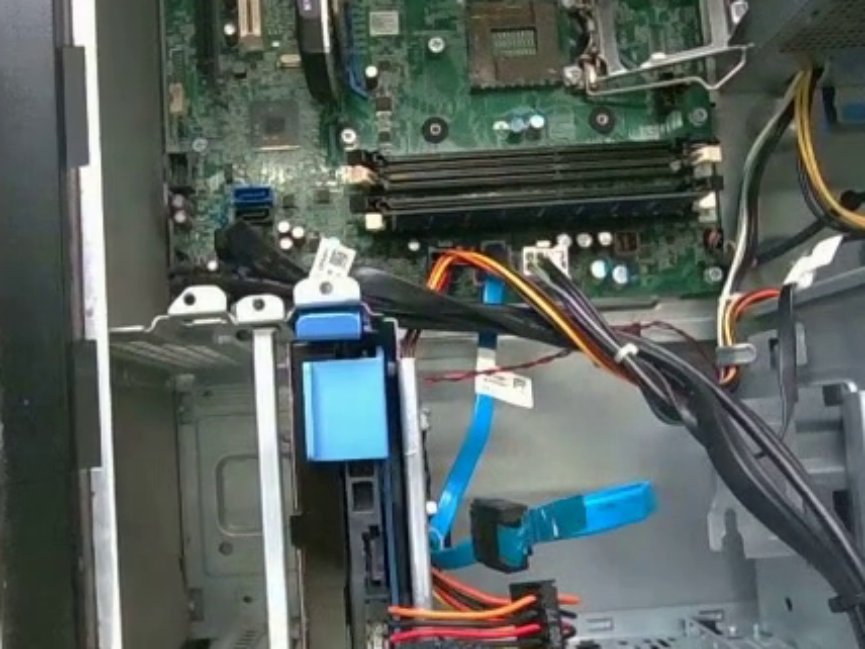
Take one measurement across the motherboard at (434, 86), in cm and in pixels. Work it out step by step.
Real span: about 24.1 cm
Endpoints: (166, 86), (710, 86)
Apparent span = 710 - 166 = 544 px
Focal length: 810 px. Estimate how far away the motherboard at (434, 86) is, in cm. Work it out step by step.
Depth = focal length * real span / apparent span = 810 * 24.1 / 544 = 35.9 cm
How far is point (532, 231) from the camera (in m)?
0.348
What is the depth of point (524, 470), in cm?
36.7
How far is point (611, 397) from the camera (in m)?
0.369
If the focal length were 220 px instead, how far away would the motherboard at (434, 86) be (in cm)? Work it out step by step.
Depth = focal length * real span / apparent span = 220 * 24.1 / 544 = 9.7 cm
